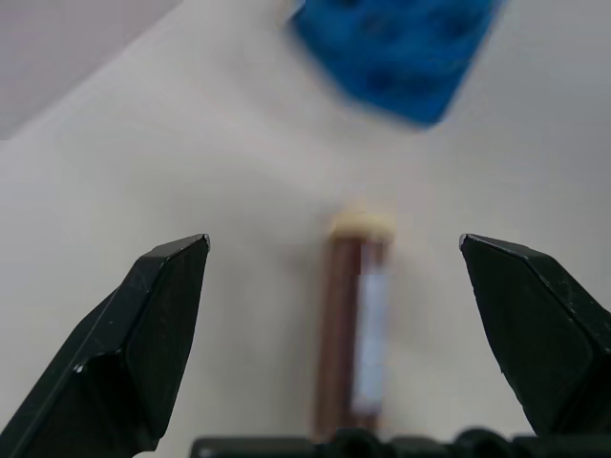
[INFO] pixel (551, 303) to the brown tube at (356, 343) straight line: 9.0 cm.
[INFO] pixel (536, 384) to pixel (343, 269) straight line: 9.4 cm.
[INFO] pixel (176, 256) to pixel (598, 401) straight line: 8.1 cm.
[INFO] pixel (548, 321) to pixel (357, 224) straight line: 10.0 cm.
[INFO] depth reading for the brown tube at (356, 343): 14.9 cm.
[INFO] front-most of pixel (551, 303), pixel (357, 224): Pixel (551, 303).
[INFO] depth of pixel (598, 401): 6.2 cm.
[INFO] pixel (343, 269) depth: 16.2 cm.
